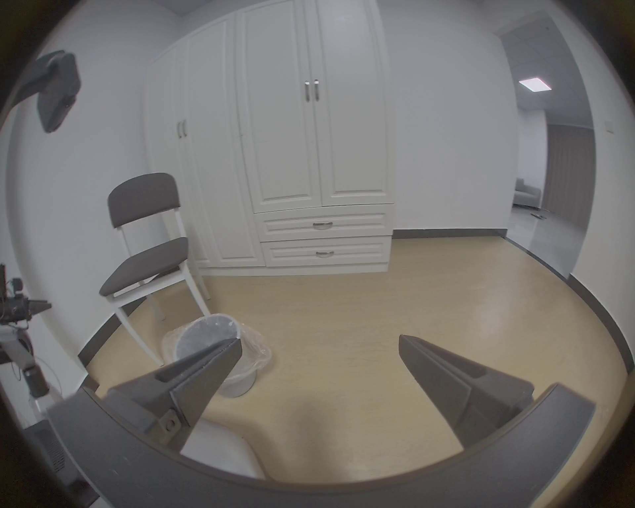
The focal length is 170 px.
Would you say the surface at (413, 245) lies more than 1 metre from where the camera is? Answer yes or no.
yes

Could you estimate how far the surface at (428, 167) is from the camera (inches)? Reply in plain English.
Seen from the camera, the surface at (428, 167) lies at a depth of 47.3 inches.

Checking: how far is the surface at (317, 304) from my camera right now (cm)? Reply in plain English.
Relative to the camera, the surface at (317, 304) sits at a depth of 88.8 centimetres.

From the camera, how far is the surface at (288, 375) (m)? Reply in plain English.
The distance between the lens and the surface at (288, 375) is 0.549 metres.

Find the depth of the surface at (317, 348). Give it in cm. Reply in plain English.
The surface at (317, 348) lies at roughly 65.3 centimetres from the camera.

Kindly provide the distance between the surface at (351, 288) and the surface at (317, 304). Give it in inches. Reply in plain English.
In the real scene, the surface at (351, 288) and the surface at (317, 304) are separated by 8.9 inches, point to point.

